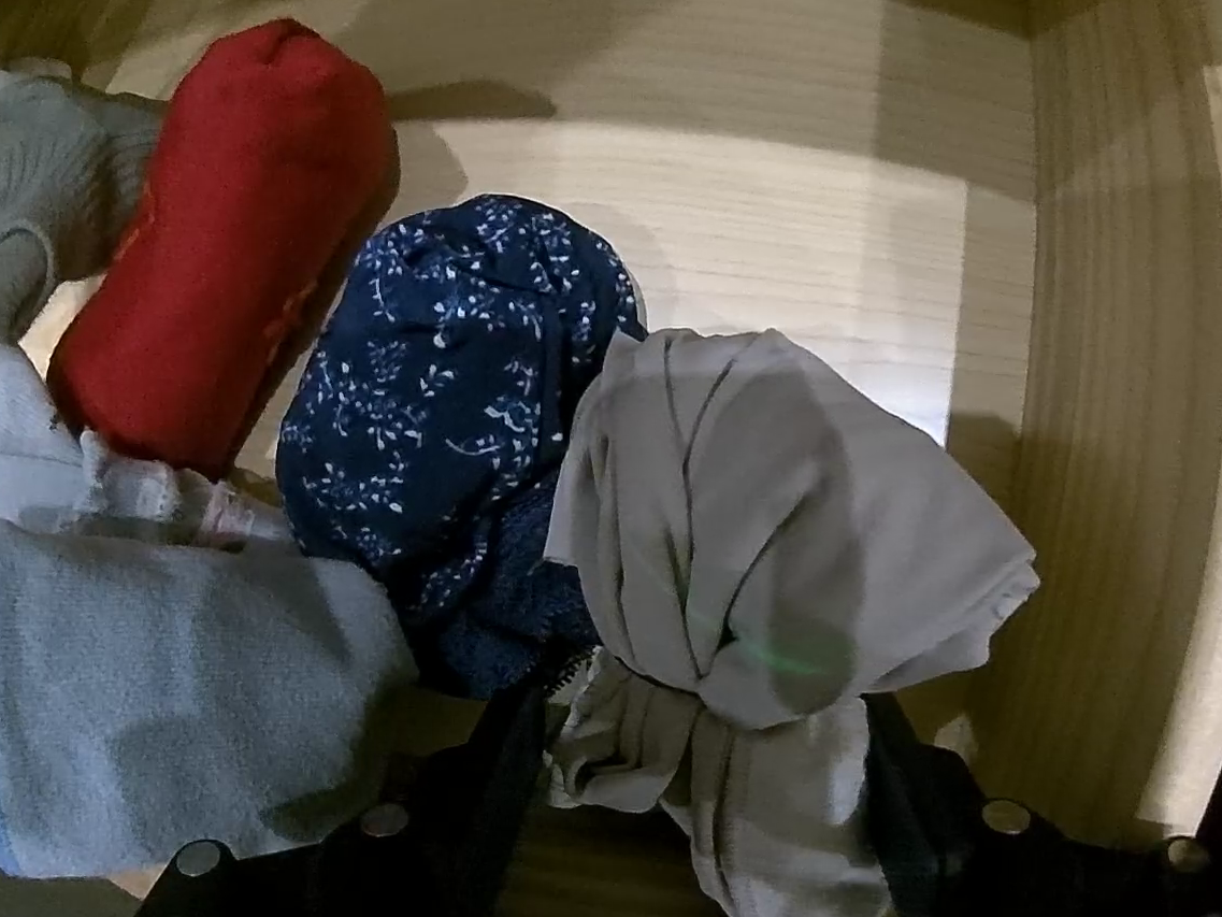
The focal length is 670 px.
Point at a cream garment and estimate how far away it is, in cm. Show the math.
Pixel: (776, 549)
Endpoints: (662, 806), (856, 392)
Size in pixels = √((856 − 662)² + (806 − 392)²) = 457 px
Actual size ≈ 7.9 cm
Distance from the camera = focal length × actual size ÷ size in pixels = 670 × 7.9 ÷ 457 = 11.6 cm
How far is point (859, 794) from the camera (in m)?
0.10
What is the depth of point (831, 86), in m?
0.15
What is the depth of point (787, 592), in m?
0.10
